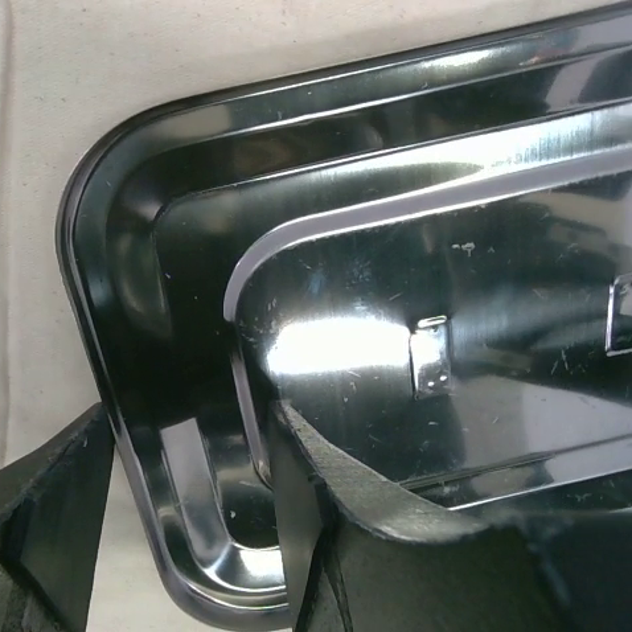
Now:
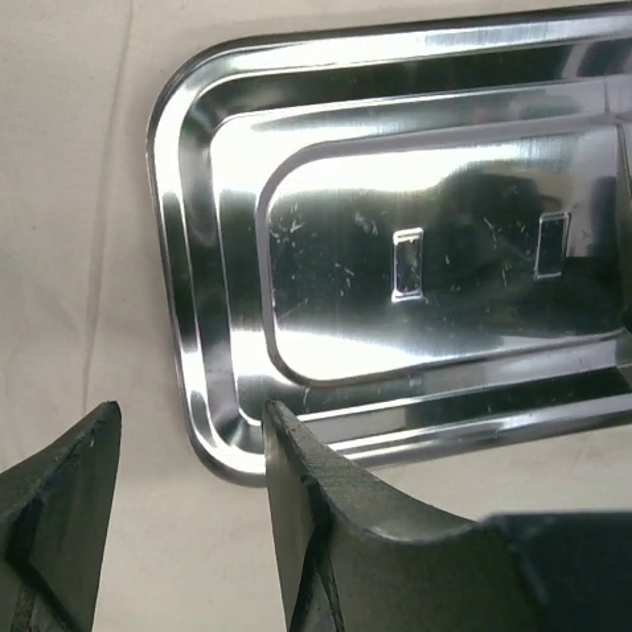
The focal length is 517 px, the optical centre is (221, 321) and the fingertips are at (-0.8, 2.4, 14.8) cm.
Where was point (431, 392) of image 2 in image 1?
[474, 498]
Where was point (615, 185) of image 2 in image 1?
out of view
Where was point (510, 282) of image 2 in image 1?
[573, 363]
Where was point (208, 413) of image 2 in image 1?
[183, 537]
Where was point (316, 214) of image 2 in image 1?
[302, 308]
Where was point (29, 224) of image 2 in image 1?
out of view
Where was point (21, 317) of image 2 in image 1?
out of view
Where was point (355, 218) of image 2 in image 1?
[355, 308]
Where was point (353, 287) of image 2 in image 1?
[360, 391]
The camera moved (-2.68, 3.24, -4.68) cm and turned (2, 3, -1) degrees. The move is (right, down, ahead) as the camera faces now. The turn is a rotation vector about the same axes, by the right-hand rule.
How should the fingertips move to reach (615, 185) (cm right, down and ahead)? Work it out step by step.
Same point in image 1: out of view, so can't triangulate
Depth ≈ 19.7 cm
Right of the camera ≈ 15.2 cm
Down from the camera ≈ -5.3 cm
From the fingertips = (right, down, depth) - fingertips = (15.2, -5.3, 19.7) - (-0.8, 2.4, 14.8) = (16.0, -7.7, 4.9) cm
Between the fingers? no
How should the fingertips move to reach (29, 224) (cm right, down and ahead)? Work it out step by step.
Same point in image 1: out of view, so can't triangulate
Depth ≈ 17.8 cm
Right of the camera = (x - centre x) × depth / focal length = (29 - 221) × 17.8 / 517 = -6.6 cm
Down from the camera = (y - centre y) × depth / focal length = (224 - 321) × 17.8 / 517 = -3.3 cm
From the fingertips = (right, down, depth) - fingertips = (-6.6, -3.3, 17.8) - (-0.8, 2.4, 14.8) = (-5.8, -5.7, 3.0) cm
Between the fingers? no
